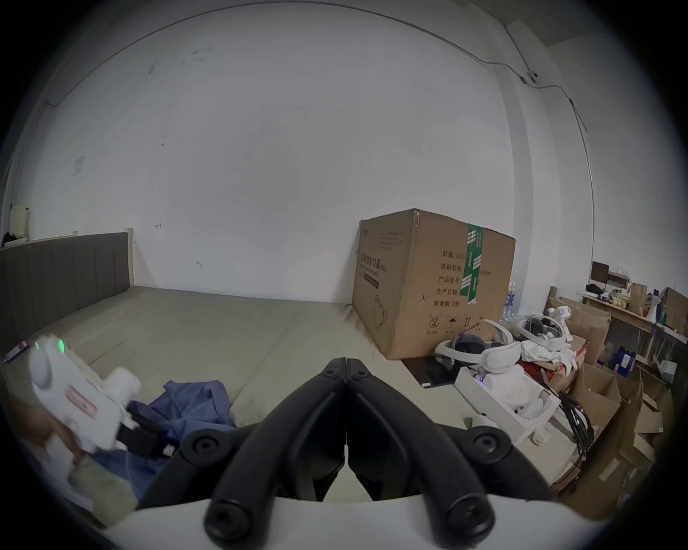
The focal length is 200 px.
How long would a straight line from the point at (x=375, y=98) to the point at (x=454, y=113) be (mm)? Tell me briefly.
My estimate is 648 mm.

Find the distance between the point at (x=235, y=285) and the camera. In mm, please. Tell me briefly.
Depth: 1072 mm.

I want to know how far the point at (x=248, y=302) is from the point at (x=264, y=187). In mm, please. Tell me briefly.
Around 626 mm.

how far away is the point at (x=235, y=285) from the point at (x=346, y=214)
In mm, please. Tell me briefly.
Somewhere around 760 mm.

From this vantage point, how far off is the point at (x=264, y=187) (mm)? Tell me briefly.
Its depth is about 1004 mm.

i need the depth for the point at (x=454, y=113)
In mm, please. Tell me briefly.
The depth is 1079 mm.

Depth reading at the point at (x=375, y=98) (mm)? Tell me briefly.
987 mm or so.

